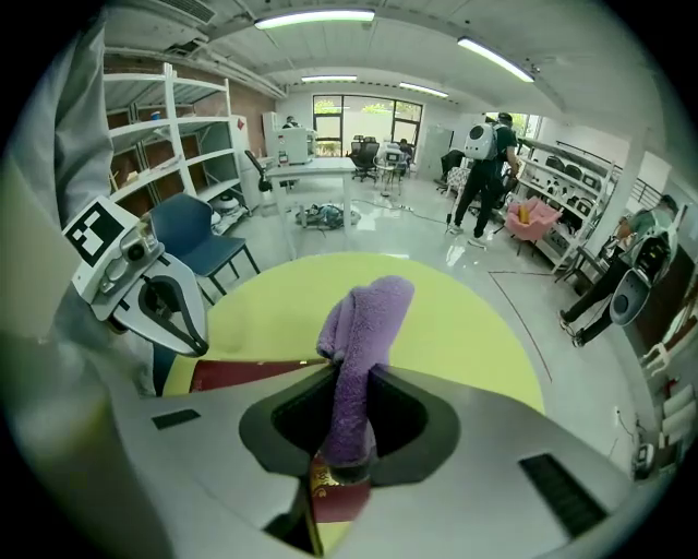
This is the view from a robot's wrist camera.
What's the depth to pixel (x=232, y=171)?
(A) 0.64 m
(B) 1.06 m
(C) 2.95 m
(D) 1.77 m
Answer: (D)
Please determine how far apart pixel (x=485, y=339) and pixel (x=431, y=171) are.
(A) 8.33 m
(B) 4.24 m
(C) 5.95 m
(D) 3.03 m
Answer: (C)
Distance from camera: which is greater, pixel (x=485, y=339) or pixel (x=501, y=247)?
(A) pixel (x=485, y=339)
(B) pixel (x=501, y=247)
Answer: (B)
What's the depth of pixel (x=376, y=221) in this frame?
(A) 1.45 m
(B) 2.24 m
Answer: (B)
What depth does the camera see pixel (x=305, y=245) at?
(A) 1.72 m
(B) 2.68 m
Answer: (A)
Say which is more distant from the camera: pixel (x=426, y=237) or pixel (x=431, y=171).
(A) pixel (x=431, y=171)
(B) pixel (x=426, y=237)
Answer: (A)
